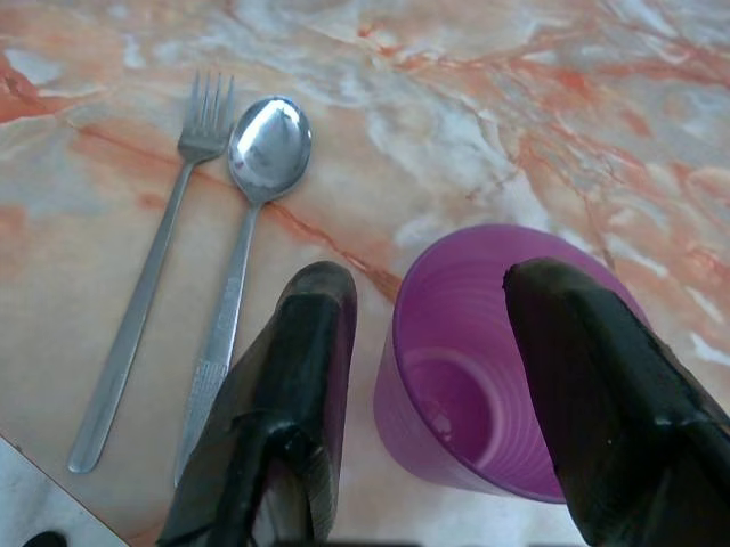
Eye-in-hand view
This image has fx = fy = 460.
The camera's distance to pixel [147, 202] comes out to 20.1 cm.
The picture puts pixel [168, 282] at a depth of 18.5 cm.
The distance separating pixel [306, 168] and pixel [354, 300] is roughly 15.5 cm.
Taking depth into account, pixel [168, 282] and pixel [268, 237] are 4.7 cm apart.
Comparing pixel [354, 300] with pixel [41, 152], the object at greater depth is pixel [41, 152].
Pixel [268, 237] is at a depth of 20.6 cm.
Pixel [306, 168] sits 23.1 cm from the camera.
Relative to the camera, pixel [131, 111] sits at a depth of 22.5 cm.
